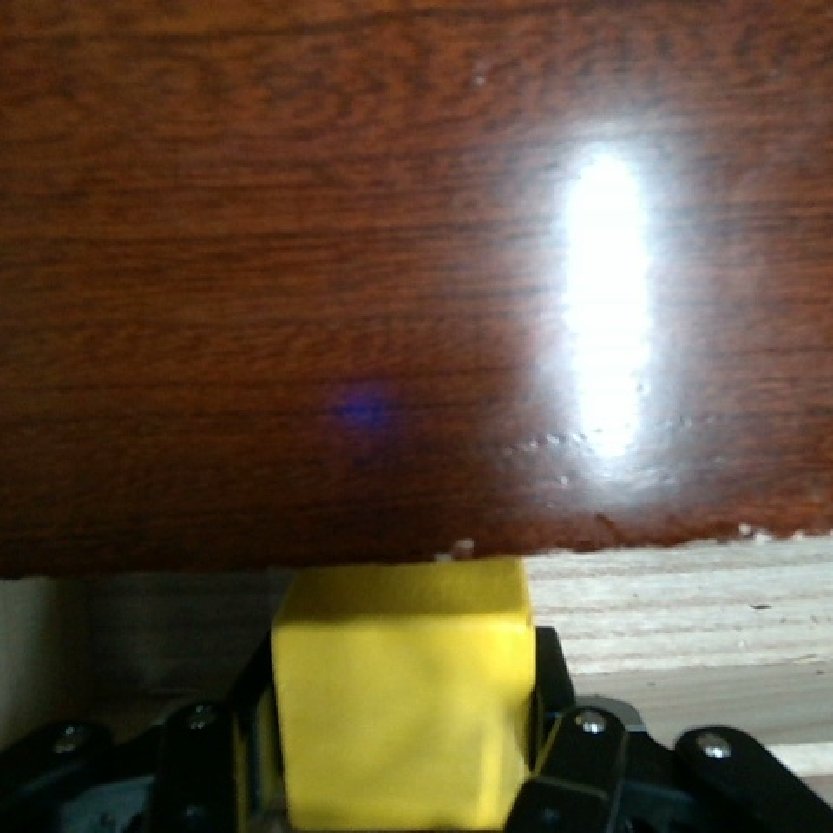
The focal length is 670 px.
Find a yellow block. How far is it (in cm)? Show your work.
Location: (401, 663)
Opposite edges: (276, 694), (530, 694)
Apparent span = 530 - 276 = 254 px
Actual span: about 4.8 cm
Depth = focal length * actual span / apparent span = 670 * 4.8 / 254 = 12.7 cm
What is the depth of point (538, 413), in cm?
9.6
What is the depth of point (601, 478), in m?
0.097
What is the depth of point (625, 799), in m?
0.104
